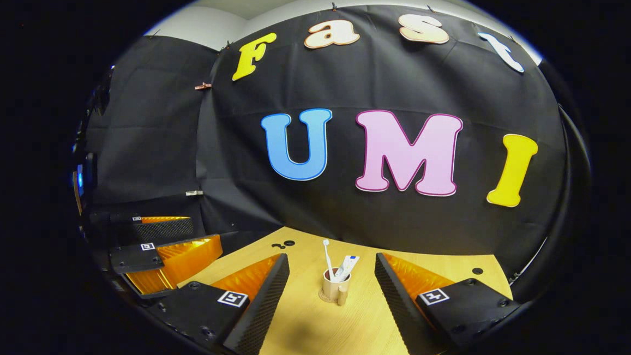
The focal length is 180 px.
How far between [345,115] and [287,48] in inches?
18.13

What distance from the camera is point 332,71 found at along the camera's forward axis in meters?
0.523

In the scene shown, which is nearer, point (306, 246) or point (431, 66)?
point (431, 66)

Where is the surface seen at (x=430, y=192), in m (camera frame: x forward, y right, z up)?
(0.500, 0.386, -0.059)

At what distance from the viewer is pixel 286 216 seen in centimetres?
89.1

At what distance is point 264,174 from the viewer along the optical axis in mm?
829

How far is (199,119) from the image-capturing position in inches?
31.95

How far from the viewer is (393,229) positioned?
608mm

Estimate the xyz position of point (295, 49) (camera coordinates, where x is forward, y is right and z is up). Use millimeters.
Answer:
(548, -100, 608)

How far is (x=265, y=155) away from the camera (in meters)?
0.767

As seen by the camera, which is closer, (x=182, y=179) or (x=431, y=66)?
(x=431, y=66)

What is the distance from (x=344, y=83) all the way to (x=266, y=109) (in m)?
0.359

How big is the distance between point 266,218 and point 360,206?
554 mm

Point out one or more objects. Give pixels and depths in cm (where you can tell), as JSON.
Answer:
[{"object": "desktop", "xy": [318, 331]}, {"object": "coaster", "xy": [325, 298], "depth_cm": 41.0}, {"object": "toothbrush", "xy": [327, 257]}]

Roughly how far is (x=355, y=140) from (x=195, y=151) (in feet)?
2.888

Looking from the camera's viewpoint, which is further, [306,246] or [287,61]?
[306,246]

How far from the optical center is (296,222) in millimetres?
883

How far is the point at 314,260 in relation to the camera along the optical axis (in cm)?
62.8
